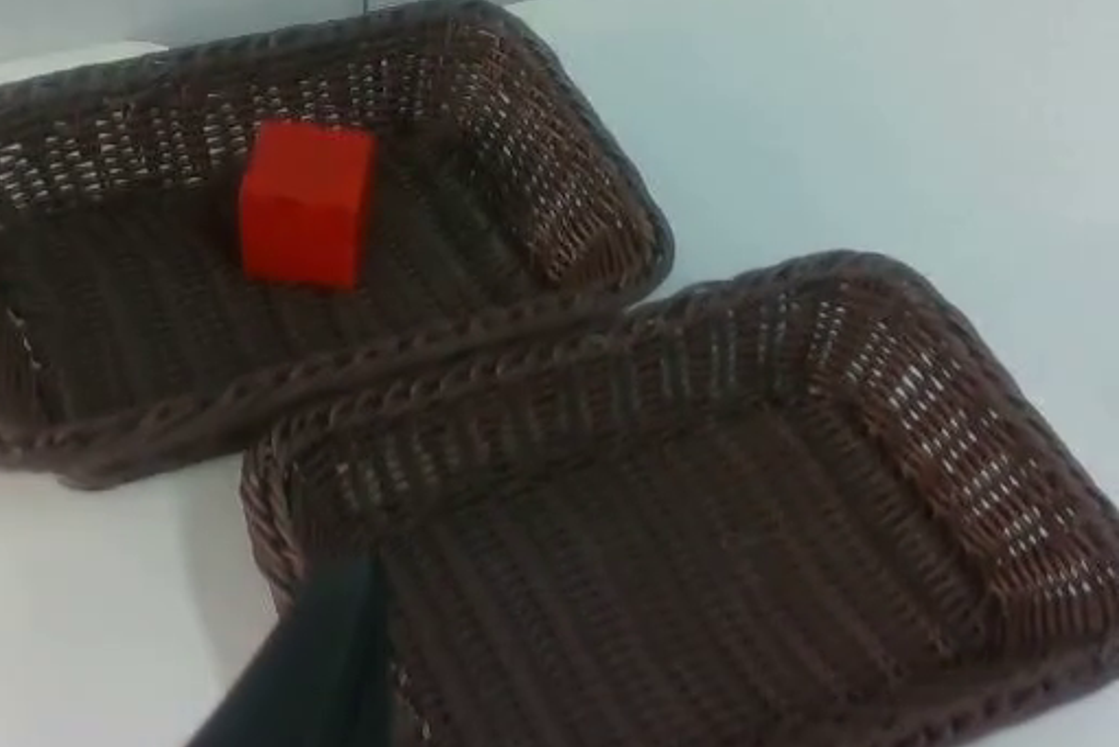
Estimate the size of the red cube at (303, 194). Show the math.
True size ≈ 6.5 cm
Edges: (293, 280), (312, 126)
Apparent size = √((312 - 293)² + (280 - 126)²) = 155 px
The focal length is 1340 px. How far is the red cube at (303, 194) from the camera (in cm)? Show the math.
Distance from the camera = focal length · true size / apparent size = 1340 · 6.5 / 155 = 56.2 cm
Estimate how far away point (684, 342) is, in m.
0.529
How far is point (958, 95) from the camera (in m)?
0.720
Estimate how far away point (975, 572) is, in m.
0.516
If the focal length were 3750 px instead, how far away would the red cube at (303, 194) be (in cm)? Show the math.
Distance from the camera = focal length · true size / apparent size = 3750 · 6.5 / 155 = 157.3 cm
